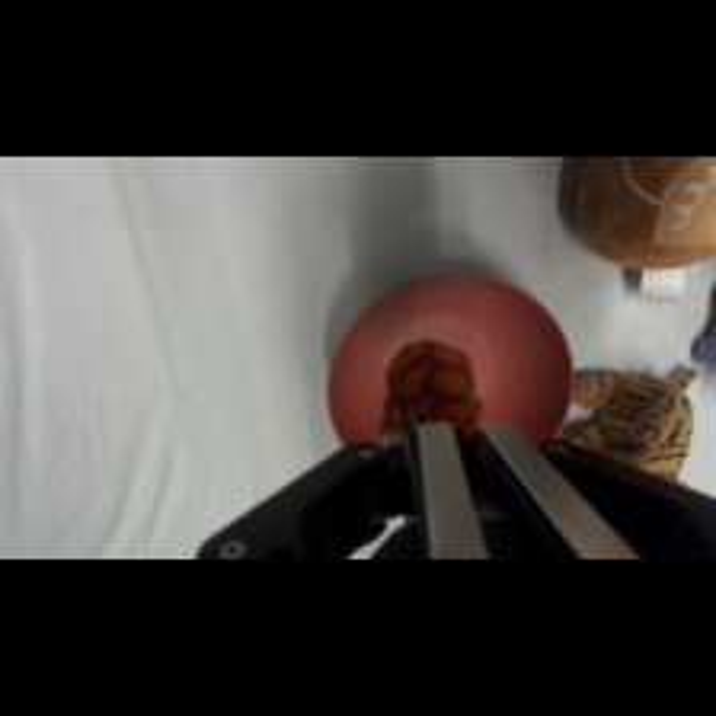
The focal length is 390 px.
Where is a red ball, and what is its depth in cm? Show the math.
Position in the image: (433, 381)
Edge pixels: (389, 386), (475, 389)
Apparent size = √((475 - 389)² + (389 - 386)²) = 86 px
Actual size ≈ 3.2 cm
Distance = focal length × actual size / apparent size = 390 × 3.2 / 86 = 14.5 cm
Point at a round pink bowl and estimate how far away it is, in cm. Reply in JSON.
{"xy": [516, 343], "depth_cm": 30.4}
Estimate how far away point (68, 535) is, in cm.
40.1
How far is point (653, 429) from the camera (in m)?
0.267
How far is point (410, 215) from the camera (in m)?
0.297
